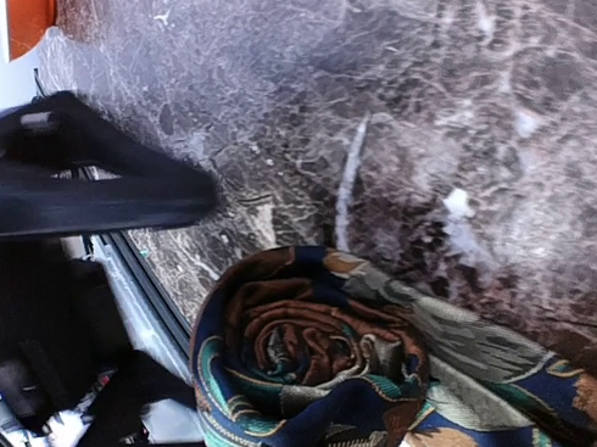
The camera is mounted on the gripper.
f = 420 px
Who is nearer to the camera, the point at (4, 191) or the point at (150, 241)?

the point at (4, 191)

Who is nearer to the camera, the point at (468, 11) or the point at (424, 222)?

the point at (468, 11)

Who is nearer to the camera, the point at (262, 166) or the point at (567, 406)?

the point at (567, 406)

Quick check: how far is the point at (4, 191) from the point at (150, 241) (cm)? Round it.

20 cm

